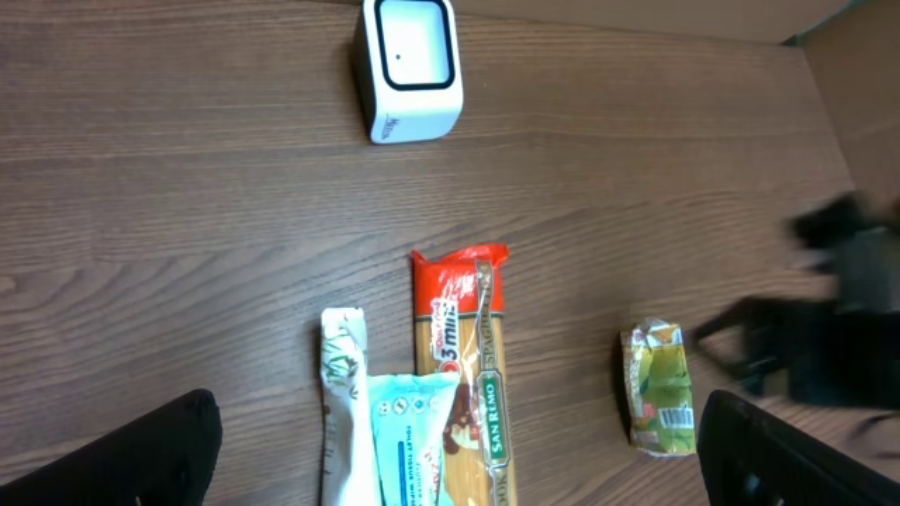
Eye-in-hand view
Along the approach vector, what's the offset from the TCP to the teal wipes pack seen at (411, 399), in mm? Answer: Only counting the approach direction, the teal wipes pack seen at (411, 399) is forward of the fingertip plane by 214 mm.
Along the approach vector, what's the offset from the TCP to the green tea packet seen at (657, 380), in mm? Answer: Only counting the approach direction, the green tea packet seen at (657, 380) is forward of the fingertip plane by 278 mm.
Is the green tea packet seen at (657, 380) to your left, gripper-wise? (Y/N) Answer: N
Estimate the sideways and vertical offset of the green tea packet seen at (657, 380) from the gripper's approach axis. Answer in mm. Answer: The alignment correction needed for the green tea packet seen at (657, 380) in gripper coordinates is 203 mm to the right and 237 mm down.
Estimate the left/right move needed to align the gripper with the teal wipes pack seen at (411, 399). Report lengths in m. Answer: Taken left-right from the claw, the teal wipes pack seen at (411, 399) is located 0.033 m to the left.
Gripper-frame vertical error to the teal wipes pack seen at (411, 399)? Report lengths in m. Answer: In the tool frame, the vertical correction needed to align with the teal wipes pack seen at (411, 399) is 0.201 m down.
